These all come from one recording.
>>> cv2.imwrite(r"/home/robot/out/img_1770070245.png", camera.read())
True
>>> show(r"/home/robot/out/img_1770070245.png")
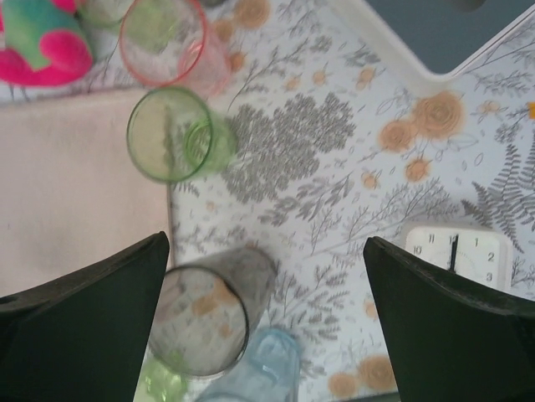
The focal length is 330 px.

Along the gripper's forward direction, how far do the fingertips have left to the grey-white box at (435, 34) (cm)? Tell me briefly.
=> About 19.1 cm along the axis.
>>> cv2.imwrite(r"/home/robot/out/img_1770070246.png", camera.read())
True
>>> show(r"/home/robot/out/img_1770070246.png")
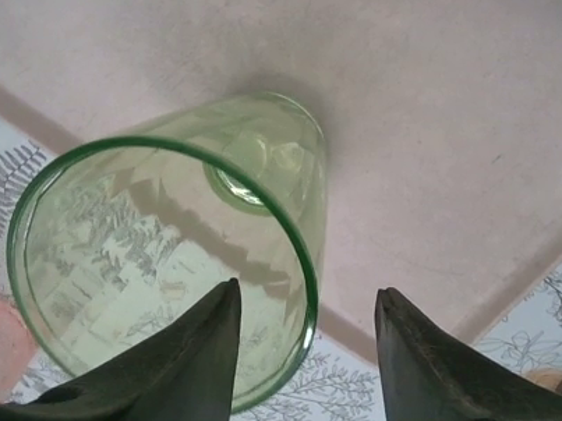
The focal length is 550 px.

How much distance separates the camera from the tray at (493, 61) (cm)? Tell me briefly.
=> I'd say 23.9 cm.
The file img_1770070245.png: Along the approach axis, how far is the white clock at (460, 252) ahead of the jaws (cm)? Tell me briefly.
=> 7.0 cm ahead.
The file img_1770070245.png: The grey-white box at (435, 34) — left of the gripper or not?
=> no
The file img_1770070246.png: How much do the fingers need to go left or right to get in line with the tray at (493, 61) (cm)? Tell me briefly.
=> It comes to 7.9 cm to the right.
